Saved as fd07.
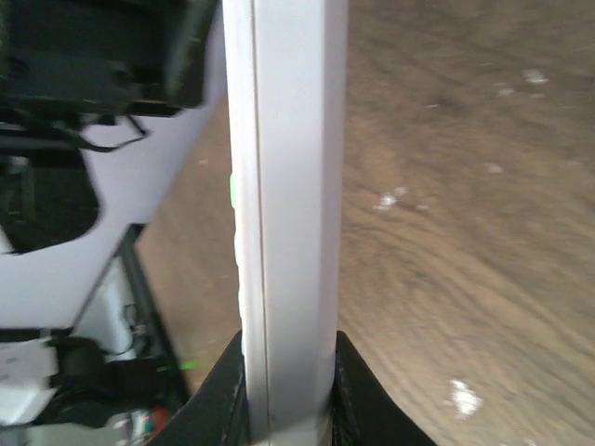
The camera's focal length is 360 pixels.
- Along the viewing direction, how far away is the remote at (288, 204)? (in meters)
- 0.05m
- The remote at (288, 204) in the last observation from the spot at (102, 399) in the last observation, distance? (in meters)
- 0.43m
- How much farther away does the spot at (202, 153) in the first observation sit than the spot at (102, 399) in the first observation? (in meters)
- 0.17m
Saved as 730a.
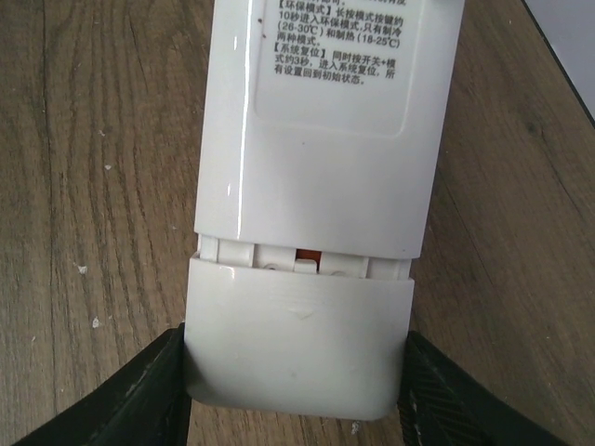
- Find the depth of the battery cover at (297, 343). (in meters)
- 0.08m
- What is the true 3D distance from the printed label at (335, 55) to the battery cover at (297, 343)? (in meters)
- 0.06m
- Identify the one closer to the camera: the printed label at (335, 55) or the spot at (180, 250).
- the printed label at (335, 55)
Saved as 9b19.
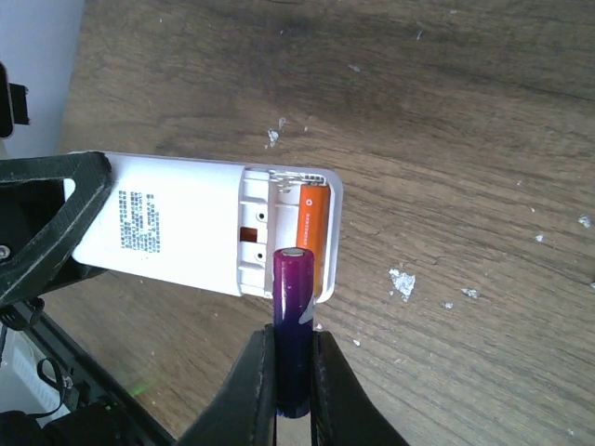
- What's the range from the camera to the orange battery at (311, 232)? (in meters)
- 0.13m
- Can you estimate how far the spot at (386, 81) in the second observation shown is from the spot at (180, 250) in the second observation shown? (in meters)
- 0.19m
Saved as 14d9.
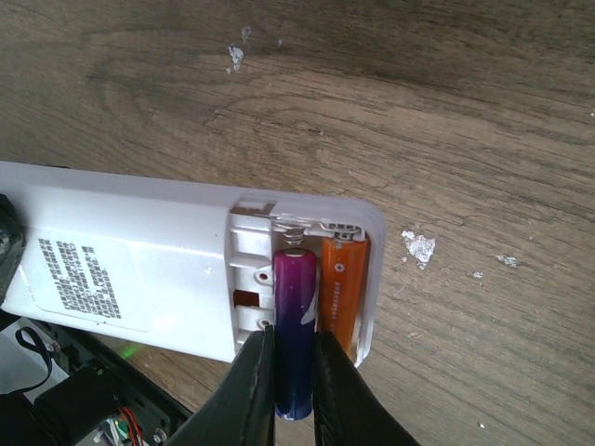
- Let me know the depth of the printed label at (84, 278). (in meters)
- 0.10m
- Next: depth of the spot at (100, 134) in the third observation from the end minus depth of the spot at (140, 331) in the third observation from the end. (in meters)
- 0.03m
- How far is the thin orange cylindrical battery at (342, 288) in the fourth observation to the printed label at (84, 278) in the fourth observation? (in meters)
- 0.07m
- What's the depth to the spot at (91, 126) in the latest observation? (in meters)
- 0.31m
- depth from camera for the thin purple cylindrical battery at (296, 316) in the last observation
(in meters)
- 0.08m
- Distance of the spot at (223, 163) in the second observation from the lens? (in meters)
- 0.08m
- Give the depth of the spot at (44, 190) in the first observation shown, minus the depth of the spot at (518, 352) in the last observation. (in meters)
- 0.04m
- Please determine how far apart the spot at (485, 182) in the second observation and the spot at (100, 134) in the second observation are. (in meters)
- 0.31m
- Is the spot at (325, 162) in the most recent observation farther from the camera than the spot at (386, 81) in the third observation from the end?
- yes
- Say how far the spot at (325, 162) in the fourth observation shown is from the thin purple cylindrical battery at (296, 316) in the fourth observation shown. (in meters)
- 0.15m
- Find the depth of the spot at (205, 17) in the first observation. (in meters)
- 0.13m
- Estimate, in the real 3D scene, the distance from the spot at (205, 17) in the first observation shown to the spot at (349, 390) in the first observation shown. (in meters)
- 0.13m
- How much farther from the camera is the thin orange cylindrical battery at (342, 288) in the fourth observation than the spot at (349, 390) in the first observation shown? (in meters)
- 0.02m
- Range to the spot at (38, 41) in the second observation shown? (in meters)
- 0.26m
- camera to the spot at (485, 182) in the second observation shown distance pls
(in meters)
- 0.32m
